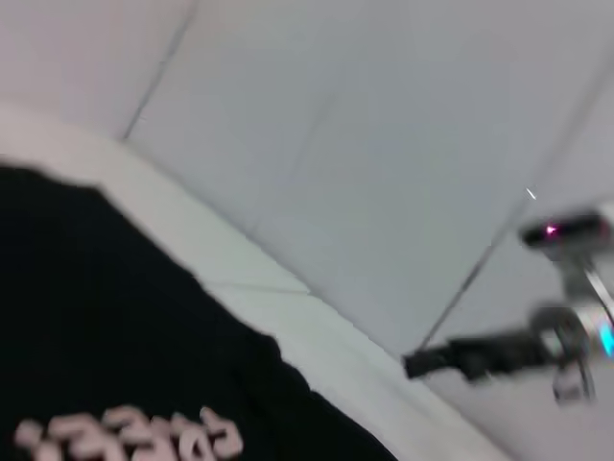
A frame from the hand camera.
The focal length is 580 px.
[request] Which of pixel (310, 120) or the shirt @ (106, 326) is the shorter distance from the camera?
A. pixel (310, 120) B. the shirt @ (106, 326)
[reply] B.
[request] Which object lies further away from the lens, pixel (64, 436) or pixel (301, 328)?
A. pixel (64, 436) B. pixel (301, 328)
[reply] B.
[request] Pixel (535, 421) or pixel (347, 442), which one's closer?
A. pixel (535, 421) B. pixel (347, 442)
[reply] B.
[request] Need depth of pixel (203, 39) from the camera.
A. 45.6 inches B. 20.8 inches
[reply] A.
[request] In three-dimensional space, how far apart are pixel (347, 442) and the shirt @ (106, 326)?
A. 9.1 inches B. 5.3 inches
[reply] A.
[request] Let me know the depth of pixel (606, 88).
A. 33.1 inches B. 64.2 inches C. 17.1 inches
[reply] A.
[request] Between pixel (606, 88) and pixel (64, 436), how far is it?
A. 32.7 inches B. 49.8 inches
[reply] A.
